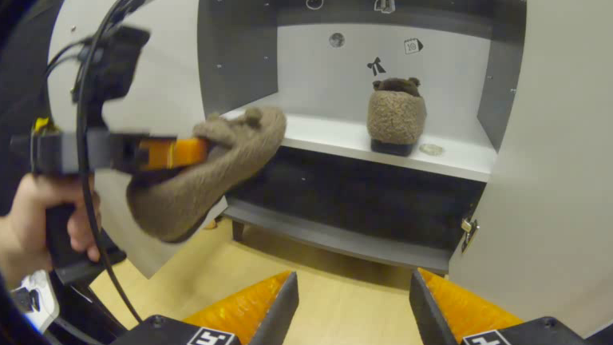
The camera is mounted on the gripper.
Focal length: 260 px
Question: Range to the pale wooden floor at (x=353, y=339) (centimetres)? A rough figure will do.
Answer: 34 centimetres

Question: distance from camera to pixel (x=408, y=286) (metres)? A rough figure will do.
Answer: 0.43 metres

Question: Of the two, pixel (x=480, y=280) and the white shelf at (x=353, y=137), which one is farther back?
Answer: the white shelf at (x=353, y=137)

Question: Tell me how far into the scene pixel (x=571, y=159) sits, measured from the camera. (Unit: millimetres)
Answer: 97 millimetres

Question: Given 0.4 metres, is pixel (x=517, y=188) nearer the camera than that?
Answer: yes

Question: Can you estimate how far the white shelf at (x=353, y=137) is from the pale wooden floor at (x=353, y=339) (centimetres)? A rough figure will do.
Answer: 38 centimetres

